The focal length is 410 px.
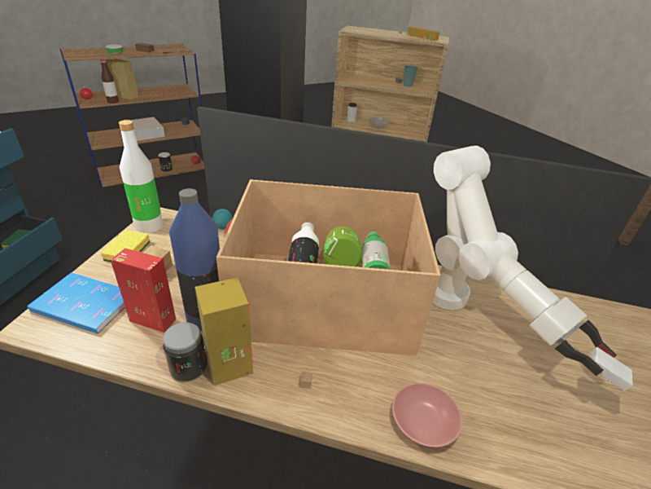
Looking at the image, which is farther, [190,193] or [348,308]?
[348,308]

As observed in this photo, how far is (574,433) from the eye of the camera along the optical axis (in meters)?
0.74

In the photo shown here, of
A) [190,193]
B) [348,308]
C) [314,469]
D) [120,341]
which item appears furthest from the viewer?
[314,469]

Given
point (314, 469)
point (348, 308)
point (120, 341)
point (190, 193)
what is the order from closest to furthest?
1. point (190, 193)
2. point (348, 308)
3. point (120, 341)
4. point (314, 469)

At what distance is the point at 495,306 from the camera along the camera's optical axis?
3.254ft

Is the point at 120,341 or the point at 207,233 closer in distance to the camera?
the point at 207,233

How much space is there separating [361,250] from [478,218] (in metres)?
0.24

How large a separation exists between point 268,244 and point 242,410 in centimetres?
45.2

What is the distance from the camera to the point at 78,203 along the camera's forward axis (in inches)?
93.33

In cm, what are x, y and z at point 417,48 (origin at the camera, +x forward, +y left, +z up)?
(259.3, -58.5, 123.9)

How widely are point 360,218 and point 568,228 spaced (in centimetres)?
75.4

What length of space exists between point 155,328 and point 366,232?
21.07 inches

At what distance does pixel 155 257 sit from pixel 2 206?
137.7cm

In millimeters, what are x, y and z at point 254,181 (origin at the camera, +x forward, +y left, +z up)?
(967, 168, 149)

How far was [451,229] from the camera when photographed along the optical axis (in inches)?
35.24

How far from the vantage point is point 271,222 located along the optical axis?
40.70 inches

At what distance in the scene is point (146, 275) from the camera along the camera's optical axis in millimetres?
772

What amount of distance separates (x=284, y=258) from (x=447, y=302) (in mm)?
425

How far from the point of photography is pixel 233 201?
5.243 feet

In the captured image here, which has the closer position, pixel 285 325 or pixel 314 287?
pixel 314 287

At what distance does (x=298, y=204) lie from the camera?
998 mm

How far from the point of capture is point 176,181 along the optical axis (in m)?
2.65

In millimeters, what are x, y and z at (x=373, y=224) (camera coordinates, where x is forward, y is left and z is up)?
(1021, -121, 50)
